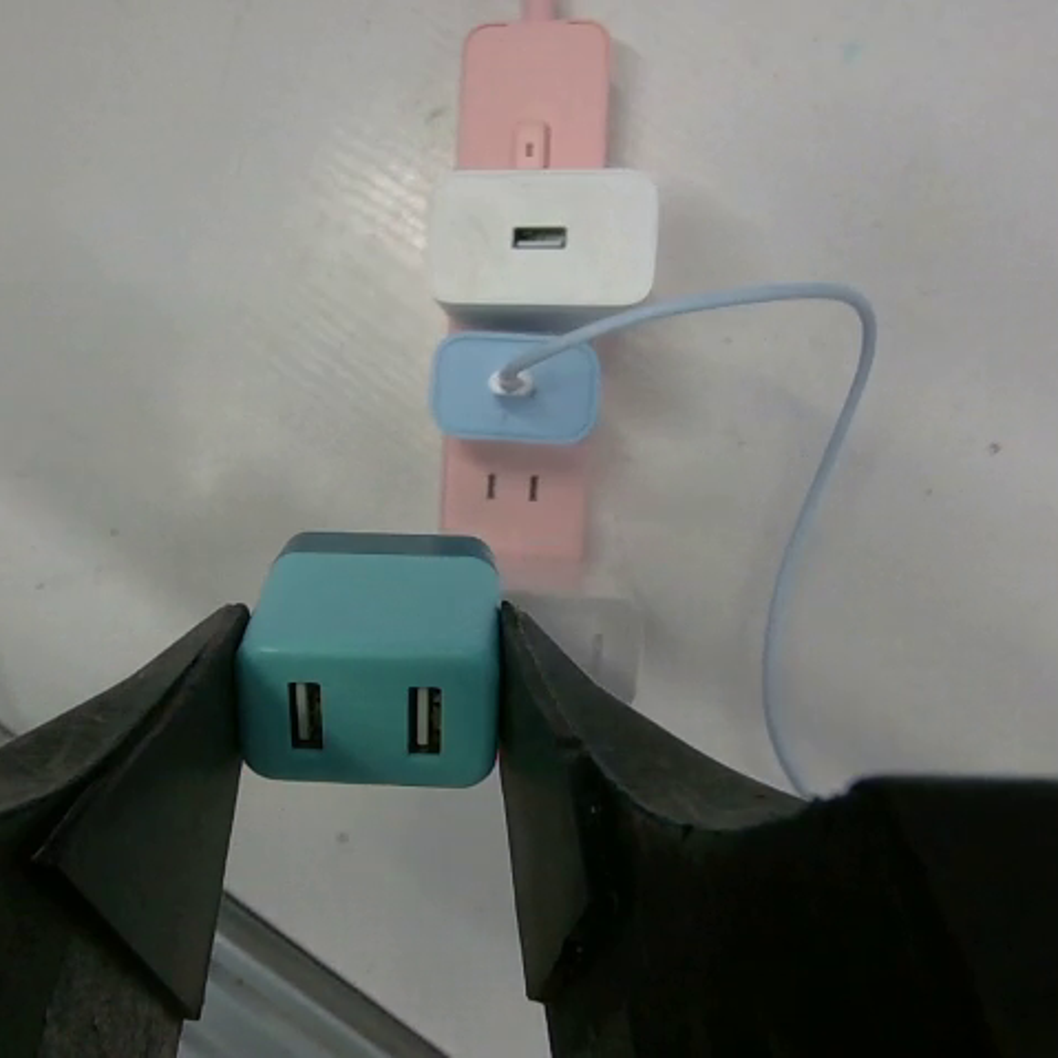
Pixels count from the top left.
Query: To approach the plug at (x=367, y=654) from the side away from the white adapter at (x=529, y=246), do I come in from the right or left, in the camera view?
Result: left
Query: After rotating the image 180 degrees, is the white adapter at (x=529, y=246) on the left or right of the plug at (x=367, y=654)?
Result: left
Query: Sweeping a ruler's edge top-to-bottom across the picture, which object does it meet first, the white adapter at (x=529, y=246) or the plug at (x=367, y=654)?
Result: the white adapter
